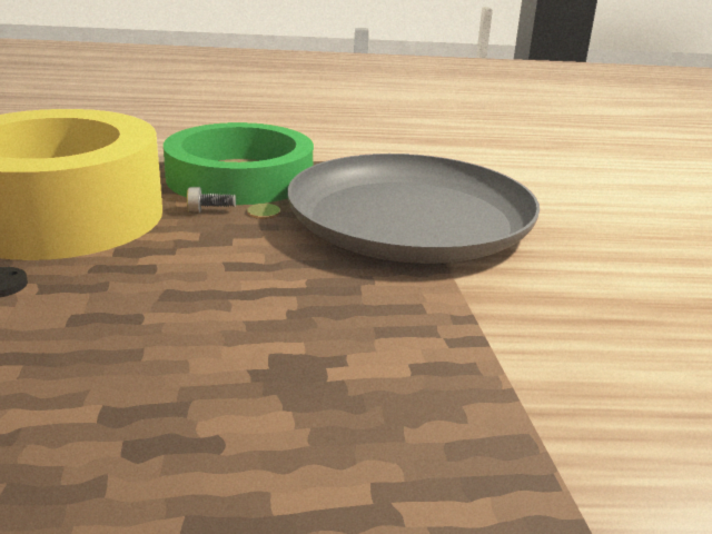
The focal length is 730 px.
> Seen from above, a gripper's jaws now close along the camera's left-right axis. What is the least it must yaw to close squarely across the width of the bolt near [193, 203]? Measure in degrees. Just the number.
85
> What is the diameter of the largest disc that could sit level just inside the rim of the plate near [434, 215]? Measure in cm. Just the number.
14.5
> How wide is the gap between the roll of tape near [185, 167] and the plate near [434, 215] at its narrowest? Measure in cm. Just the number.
0.5
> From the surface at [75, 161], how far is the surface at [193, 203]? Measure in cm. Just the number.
7.8
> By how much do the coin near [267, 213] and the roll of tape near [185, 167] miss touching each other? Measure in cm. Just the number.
0.4
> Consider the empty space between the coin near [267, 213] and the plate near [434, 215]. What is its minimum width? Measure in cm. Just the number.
1.2
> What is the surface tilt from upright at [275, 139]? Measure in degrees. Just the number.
0
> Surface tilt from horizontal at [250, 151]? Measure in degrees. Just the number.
90
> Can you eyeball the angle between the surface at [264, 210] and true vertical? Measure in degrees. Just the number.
89
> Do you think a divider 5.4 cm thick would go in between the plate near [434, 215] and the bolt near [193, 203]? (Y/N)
N.
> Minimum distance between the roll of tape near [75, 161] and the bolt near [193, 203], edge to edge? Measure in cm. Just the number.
1.5
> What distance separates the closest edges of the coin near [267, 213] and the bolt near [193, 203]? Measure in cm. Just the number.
0.8
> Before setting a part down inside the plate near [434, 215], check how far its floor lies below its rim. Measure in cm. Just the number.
1.6
